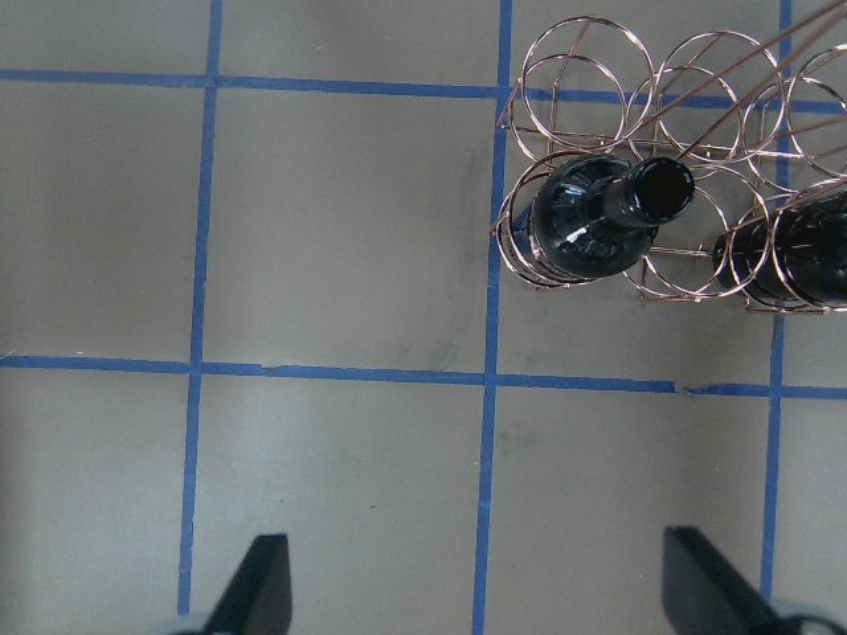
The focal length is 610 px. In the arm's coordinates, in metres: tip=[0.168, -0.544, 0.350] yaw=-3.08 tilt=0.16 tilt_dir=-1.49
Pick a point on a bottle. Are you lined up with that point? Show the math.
Bottle: pixel (598, 211)
Going straight down, the gripper lands at: (444, 414)
Gap right in the image ≈ 0.075 m
Gap up in the image ≈ 0.121 m
Image right, in the arm's axes = (cos(yaw), sin(yaw)) = (cos(-3.08), sin(-3.08)) = (-0.998, -0.062)
Image up, in the arm's axes = (-sin(yaw), cos(yaw)) = (0.062, -0.998)
Move = gap right · image right + gap up · image up = 0.075 · (-0.998, -0.062) + 0.121 · (0.062, -0.998) = (-0.067, -0.125) m
Goal = tip + move = (0.168, -0.544) + (-0.067, -0.125) = (0.101, -0.669) m
Distance to move = √((-0.067)² + (-0.125)²) = 0.142 m
Lined up (within 0.02 m)? 0.142 ≥ 0.02, so no
